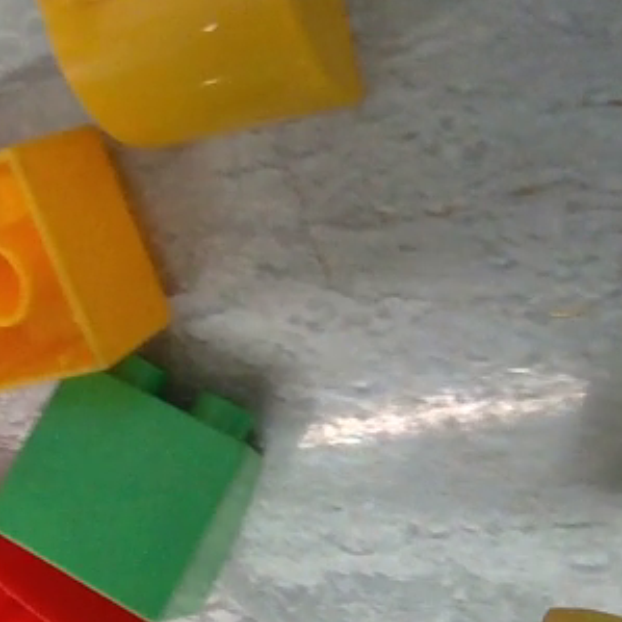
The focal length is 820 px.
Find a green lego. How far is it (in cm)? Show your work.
Location: (127, 487)
Endpoints: (81, 580), (179, 408)
Span in pixels = √((179 − 81)² + (580 − 408)²) = 198 px
Real span ≈ 3.1 cm
Distance = focal length × real span ÷ span in pixels = 820 × 3.1 ÷ 198 = 12.8 cm
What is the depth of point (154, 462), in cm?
12.5
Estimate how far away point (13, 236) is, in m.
0.111
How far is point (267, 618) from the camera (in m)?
0.149
